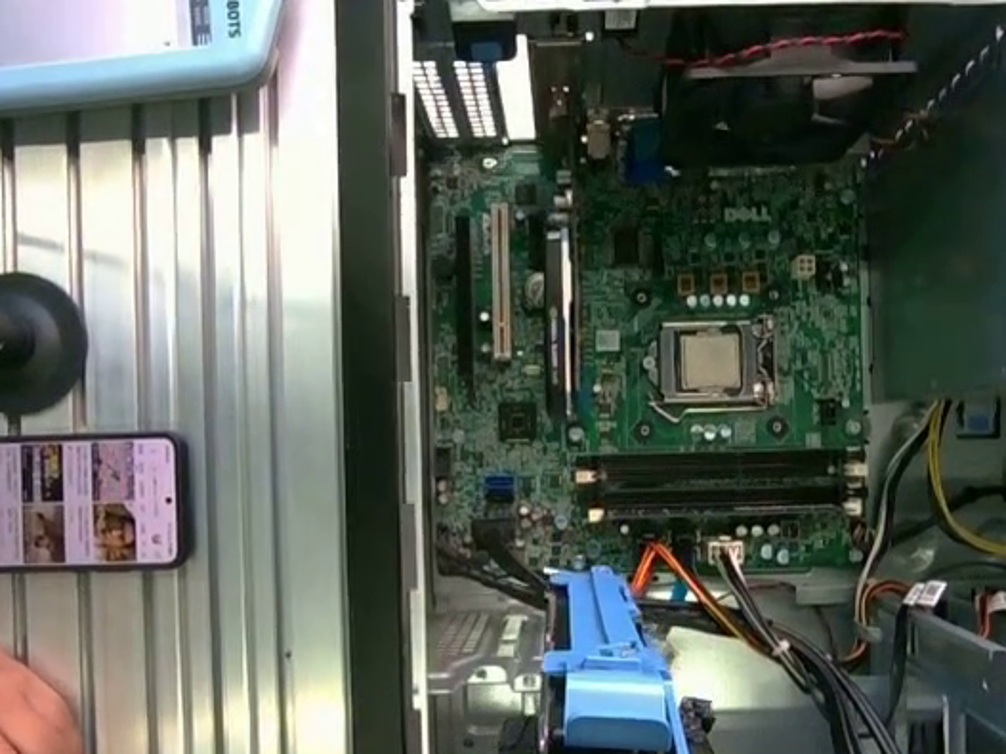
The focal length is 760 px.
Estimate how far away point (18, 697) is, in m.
0.421
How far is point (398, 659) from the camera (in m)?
0.271
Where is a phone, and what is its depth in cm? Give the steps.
Location: (65, 501)
Edges: (65, 436), (68, 568)
Span in pixels = √((68 − 65)² + (568 − 436)²) = 132 px
Physical span ≈ 7.7 cm
Distance from the camera = focal length × physical span / span in pixels = 760 × 7.7 / 132 = 44.3 cm
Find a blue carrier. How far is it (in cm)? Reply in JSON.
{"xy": [615, 691], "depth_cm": 12.6}
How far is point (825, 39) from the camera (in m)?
0.277
